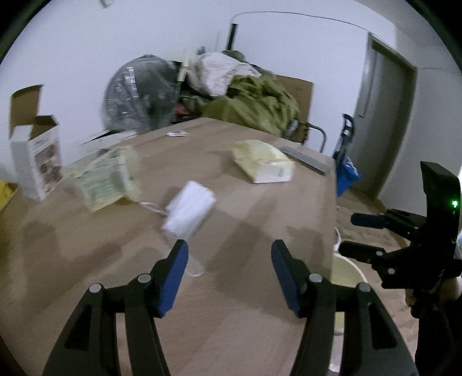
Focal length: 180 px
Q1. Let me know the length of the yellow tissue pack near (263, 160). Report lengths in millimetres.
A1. Roughly 132 millimetres.

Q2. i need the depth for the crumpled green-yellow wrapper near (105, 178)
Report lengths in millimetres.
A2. Somewhere near 209 millimetres.

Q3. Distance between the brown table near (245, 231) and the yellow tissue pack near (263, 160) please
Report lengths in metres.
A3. I get 0.156 metres.

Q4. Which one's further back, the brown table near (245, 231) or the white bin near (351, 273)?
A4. I think the white bin.

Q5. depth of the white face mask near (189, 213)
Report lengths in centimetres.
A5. Its depth is about 23.8 centimetres.

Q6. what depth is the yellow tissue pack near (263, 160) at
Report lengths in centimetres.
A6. Somewhere near 33.5 centimetres.

